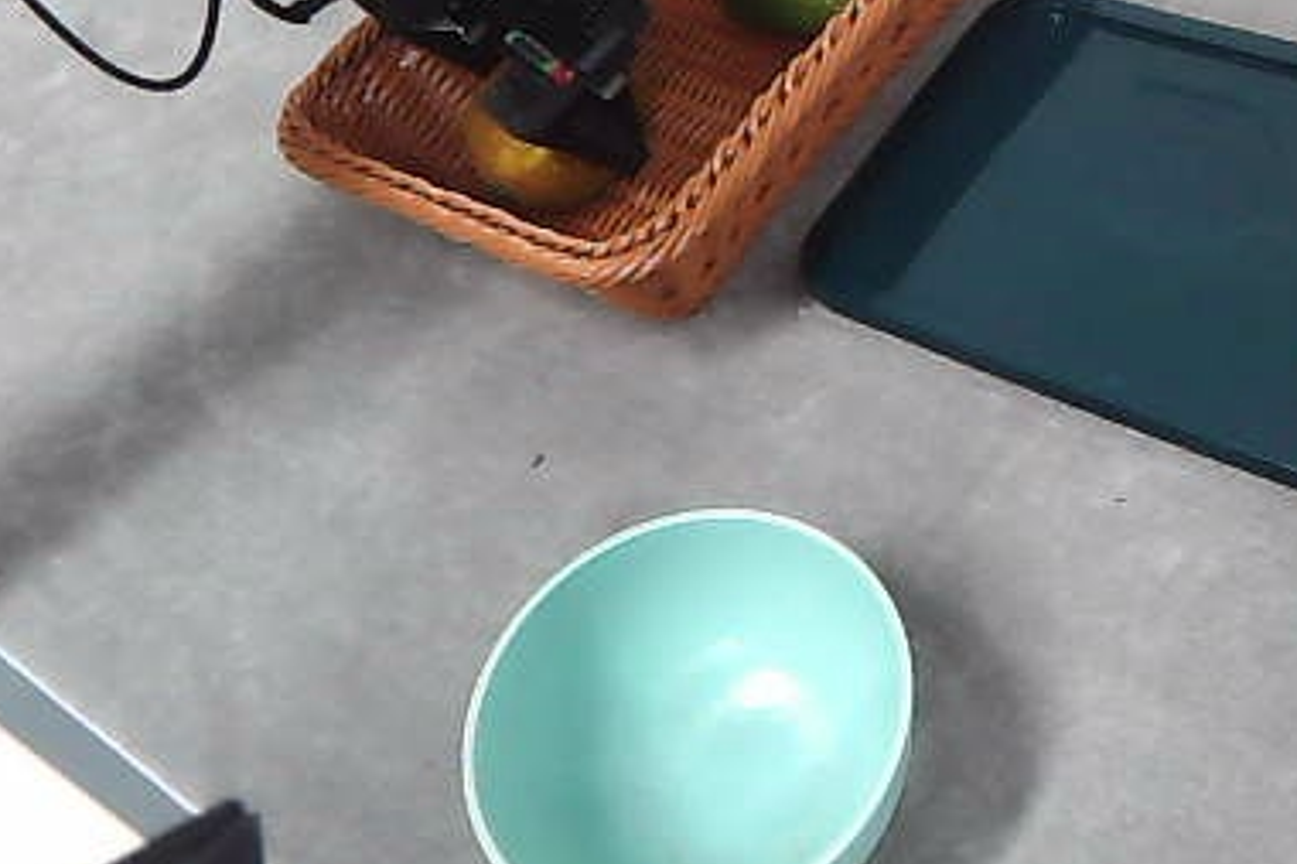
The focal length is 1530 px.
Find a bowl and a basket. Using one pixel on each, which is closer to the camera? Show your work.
Bowl: pixel (687, 718), depth ≈ 44.2 cm
Basket: pixel (735, 165), depth ≈ 49.0 cm
Comparison: 44.2 < 49.0
Closer: bowl
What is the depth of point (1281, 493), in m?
0.448
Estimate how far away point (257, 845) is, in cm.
12.4
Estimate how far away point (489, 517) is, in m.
0.514
